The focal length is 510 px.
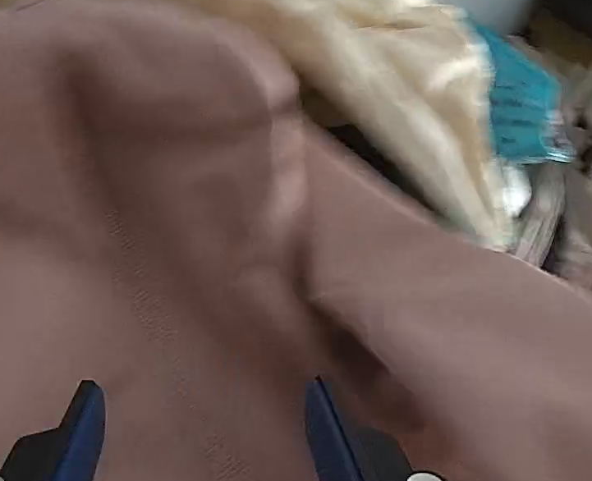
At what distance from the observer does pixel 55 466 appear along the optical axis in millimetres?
72

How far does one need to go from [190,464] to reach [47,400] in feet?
0.199

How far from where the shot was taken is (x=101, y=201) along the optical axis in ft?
0.733

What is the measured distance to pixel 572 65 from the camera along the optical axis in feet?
3.344

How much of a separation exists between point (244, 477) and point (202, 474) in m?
0.017

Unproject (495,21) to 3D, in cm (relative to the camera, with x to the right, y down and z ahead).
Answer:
(44.0, -45.7, 94.5)

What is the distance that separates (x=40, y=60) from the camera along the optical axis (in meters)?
0.186

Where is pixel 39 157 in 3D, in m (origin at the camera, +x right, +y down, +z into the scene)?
(-0.113, -0.039, 0.203)

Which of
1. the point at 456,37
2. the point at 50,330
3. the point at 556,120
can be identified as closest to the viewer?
the point at 50,330

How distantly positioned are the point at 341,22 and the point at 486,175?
18.0cm

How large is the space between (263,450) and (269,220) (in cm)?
9.9

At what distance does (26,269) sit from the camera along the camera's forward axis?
195mm

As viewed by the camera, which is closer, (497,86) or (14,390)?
(14,390)

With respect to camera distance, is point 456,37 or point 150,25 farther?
point 456,37

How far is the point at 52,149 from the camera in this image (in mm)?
205

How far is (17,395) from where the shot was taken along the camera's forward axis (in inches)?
6.23

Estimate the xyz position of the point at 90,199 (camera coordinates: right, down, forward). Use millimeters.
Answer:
(-94, -20, 220)

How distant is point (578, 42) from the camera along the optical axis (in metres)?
1.000

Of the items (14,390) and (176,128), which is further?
(176,128)

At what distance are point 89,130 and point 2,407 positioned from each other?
129 mm

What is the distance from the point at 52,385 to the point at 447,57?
0.337 meters

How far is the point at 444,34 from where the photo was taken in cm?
36.4

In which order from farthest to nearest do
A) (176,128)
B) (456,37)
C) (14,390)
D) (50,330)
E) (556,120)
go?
1. (556,120)
2. (456,37)
3. (176,128)
4. (50,330)
5. (14,390)
